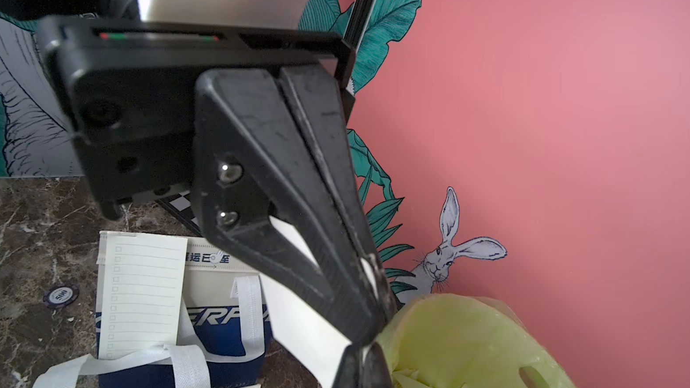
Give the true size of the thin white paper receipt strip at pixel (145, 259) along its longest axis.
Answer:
11.9 centimeters.
